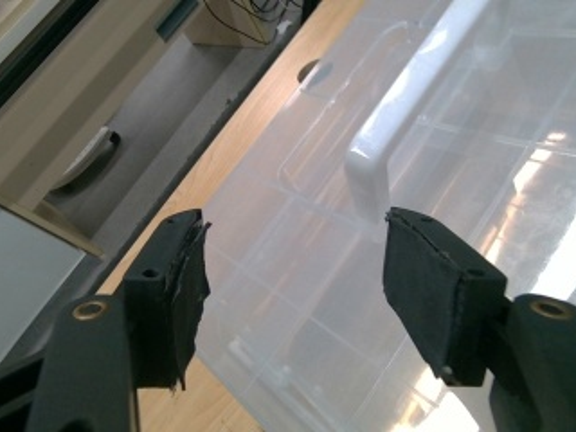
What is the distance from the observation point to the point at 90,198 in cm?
170.9

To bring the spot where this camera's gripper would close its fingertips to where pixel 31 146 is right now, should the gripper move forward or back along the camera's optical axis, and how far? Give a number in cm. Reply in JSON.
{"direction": "forward", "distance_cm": 107.5}

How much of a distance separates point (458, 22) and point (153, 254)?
15.1 cm

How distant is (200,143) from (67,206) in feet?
2.455

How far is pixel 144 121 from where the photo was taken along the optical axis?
6.029ft

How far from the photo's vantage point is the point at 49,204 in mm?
1783

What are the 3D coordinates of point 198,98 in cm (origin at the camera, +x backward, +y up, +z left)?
(-174.1, 53.4, 40.5)

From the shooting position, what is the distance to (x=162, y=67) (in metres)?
2.033

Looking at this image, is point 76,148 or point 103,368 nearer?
point 103,368

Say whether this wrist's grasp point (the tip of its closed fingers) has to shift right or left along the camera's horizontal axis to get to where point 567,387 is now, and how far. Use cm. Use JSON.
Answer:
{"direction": "right", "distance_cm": 3.5}

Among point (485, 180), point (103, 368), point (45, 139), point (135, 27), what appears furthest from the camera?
point (135, 27)

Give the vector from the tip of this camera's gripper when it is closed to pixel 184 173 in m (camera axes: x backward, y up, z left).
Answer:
(-1.408, 0.175, 0.412)

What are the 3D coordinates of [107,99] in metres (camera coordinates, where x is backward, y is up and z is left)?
(-1.319, 0.408, 0.635)

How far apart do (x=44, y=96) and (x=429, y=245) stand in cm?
140.3

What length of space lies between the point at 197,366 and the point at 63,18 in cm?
89.6

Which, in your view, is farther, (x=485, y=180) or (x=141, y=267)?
(x=485, y=180)

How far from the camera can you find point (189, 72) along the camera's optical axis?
1.886m

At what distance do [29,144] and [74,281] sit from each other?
52.8 centimetres

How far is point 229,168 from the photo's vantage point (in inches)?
20.11

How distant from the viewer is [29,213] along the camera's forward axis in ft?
4.070

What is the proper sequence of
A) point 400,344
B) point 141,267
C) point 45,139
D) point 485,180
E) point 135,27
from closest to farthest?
1. point 141,267
2. point 400,344
3. point 485,180
4. point 45,139
5. point 135,27

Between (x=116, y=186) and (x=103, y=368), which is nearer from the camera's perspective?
(x=103, y=368)

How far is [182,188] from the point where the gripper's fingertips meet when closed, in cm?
44.4

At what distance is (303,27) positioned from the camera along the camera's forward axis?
603 millimetres

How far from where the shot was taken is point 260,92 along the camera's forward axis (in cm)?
56.6

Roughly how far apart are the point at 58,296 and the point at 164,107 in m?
0.972

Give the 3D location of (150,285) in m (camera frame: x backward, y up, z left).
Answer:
(-0.069, -0.012, 0.025)
